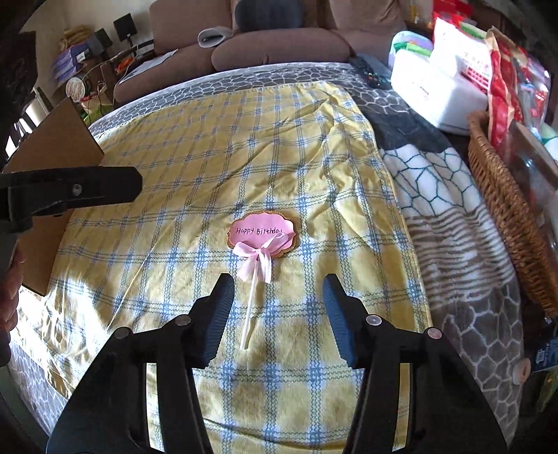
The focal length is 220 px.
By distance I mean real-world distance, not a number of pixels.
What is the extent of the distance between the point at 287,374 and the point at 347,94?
37.0 cm

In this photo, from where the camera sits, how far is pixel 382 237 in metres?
0.161

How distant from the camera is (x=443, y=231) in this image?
162 millimetres

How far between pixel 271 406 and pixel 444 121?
15.41 inches

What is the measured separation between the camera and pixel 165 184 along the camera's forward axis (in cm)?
22.8

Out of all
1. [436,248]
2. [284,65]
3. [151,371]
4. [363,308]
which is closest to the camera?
[363,308]

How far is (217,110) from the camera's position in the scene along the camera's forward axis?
313 mm

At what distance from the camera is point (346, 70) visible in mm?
390

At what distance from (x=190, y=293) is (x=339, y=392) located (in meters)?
0.134

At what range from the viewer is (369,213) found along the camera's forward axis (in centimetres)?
17.1

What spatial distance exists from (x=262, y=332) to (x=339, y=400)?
7.4 centimetres

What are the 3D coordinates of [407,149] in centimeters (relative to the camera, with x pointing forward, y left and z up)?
(21.3, -15.7, 9.1)

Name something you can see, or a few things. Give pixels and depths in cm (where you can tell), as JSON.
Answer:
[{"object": "birthday cake topper", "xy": [262, 238], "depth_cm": 17.5}, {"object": "cardboard box", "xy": [52, 147]}]

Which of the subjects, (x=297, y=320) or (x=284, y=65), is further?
(x=284, y=65)

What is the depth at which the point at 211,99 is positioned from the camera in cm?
34.0

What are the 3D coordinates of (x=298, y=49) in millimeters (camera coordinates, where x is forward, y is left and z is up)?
(722, -93, 784)

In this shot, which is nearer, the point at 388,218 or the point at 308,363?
the point at 308,363

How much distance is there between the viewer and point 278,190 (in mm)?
201
